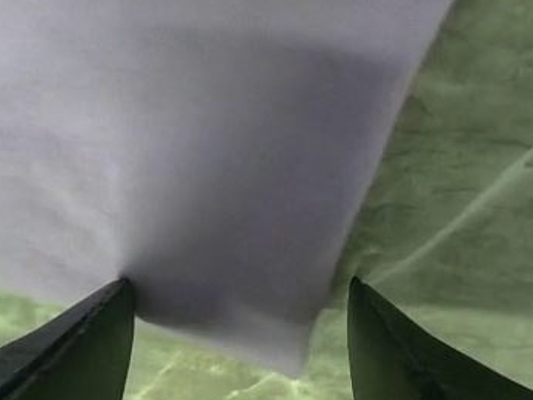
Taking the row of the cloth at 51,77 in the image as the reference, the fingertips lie below it.
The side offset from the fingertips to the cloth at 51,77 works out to 3.6 cm to the left.
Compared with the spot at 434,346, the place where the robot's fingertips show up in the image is higher.
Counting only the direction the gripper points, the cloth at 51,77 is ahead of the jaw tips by 1.6 cm.
